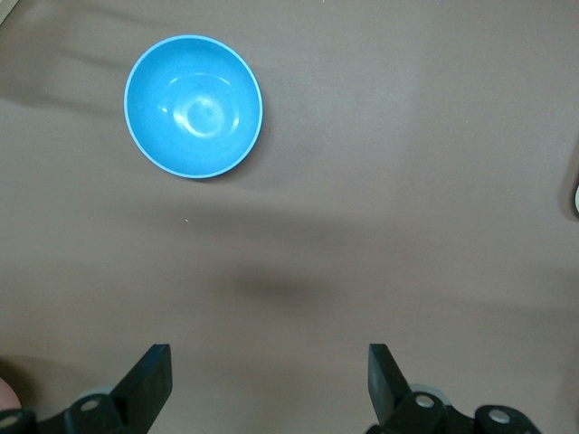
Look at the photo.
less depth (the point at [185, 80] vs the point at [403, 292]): The point at [185, 80]
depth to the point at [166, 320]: 43.8 cm
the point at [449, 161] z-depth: 40.6 cm
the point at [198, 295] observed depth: 43.2 cm
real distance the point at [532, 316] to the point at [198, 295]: 42.8 cm
